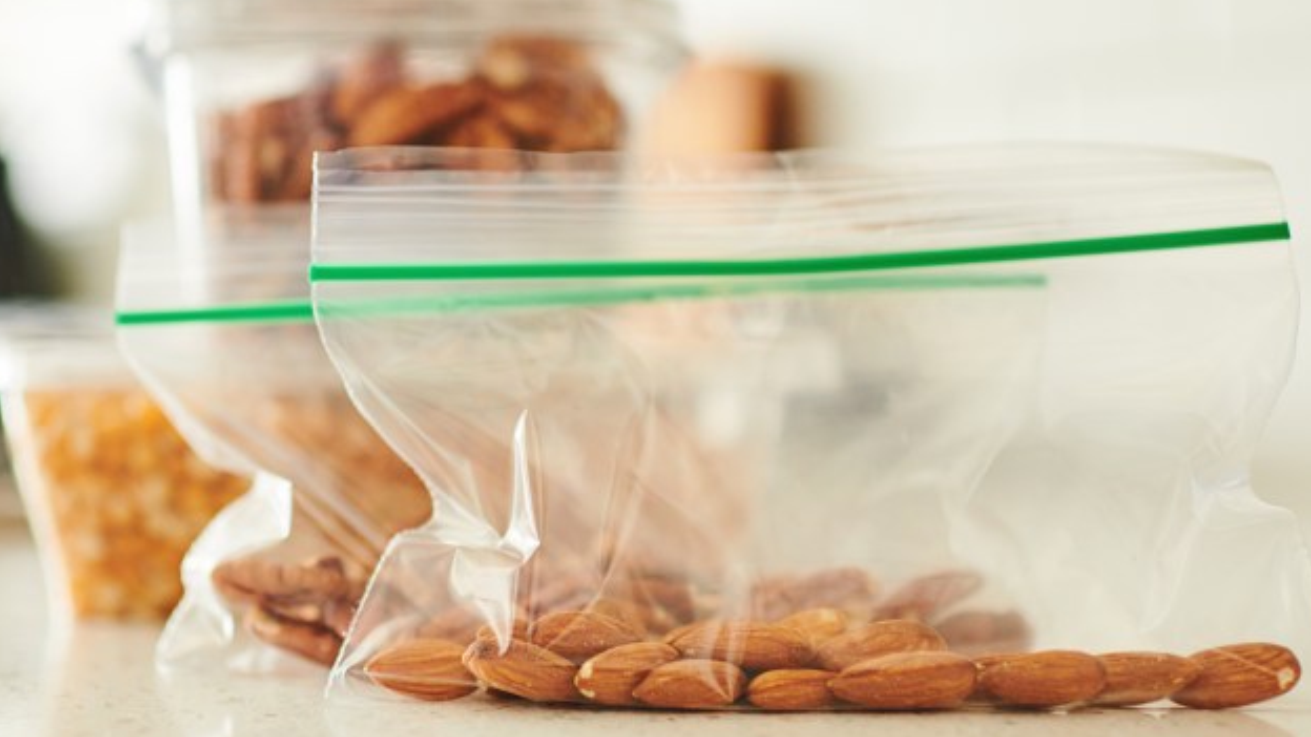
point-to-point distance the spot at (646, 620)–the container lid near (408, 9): 6 inches
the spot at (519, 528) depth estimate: 20 inches
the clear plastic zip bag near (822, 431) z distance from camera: 21 inches
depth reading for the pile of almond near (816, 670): 19 inches
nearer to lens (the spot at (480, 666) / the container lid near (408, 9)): the spot at (480, 666)
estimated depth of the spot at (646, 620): 20 inches
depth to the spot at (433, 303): 20 inches
